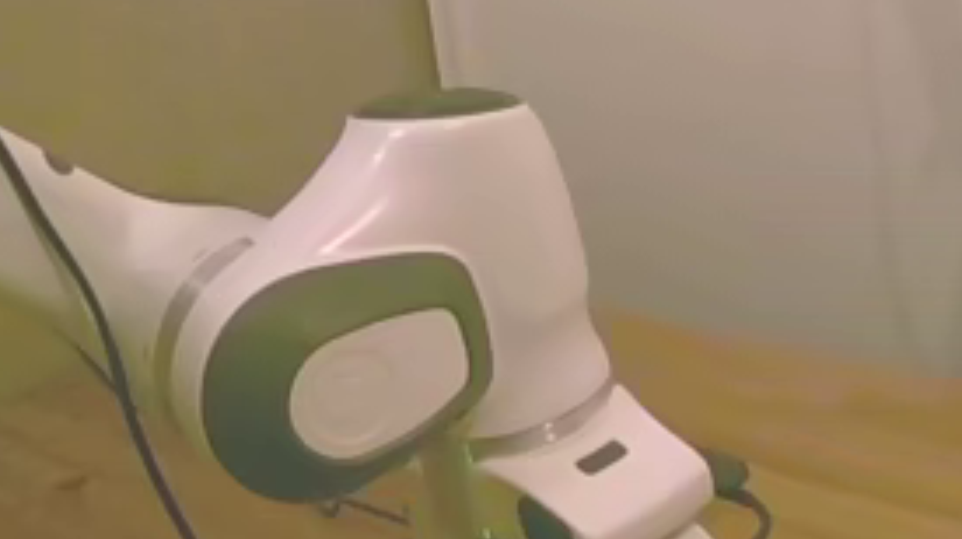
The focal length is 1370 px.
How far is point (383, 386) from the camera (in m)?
0.481
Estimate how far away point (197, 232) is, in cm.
54.2
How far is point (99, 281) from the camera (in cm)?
55.3
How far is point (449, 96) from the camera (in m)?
0.528
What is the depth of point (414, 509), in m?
0.655
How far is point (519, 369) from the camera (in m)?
0.532
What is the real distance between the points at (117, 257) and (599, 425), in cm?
20.7
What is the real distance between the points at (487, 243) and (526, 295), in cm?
2.7
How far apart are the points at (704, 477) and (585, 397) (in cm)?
5.6
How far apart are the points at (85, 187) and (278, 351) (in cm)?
13.5
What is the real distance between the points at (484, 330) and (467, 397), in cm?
2.5
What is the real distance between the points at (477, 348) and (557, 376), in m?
0.049
